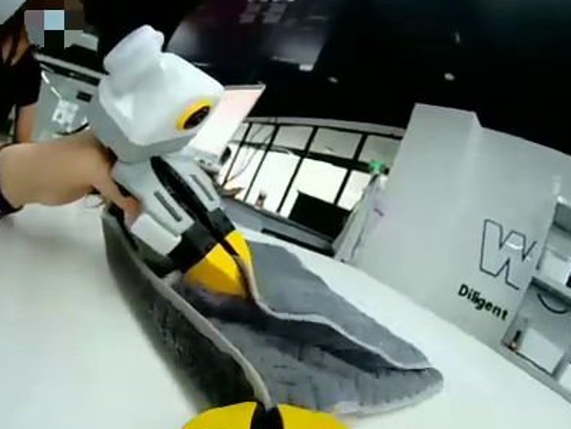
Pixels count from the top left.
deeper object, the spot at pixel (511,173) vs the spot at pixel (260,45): spot at pixel (511,173)
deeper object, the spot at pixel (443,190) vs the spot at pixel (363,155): spot at pixel (363,155)
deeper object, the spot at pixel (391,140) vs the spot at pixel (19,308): spot at pixel (391,140)
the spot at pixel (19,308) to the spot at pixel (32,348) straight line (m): 0.04
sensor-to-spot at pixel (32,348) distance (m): 0.09
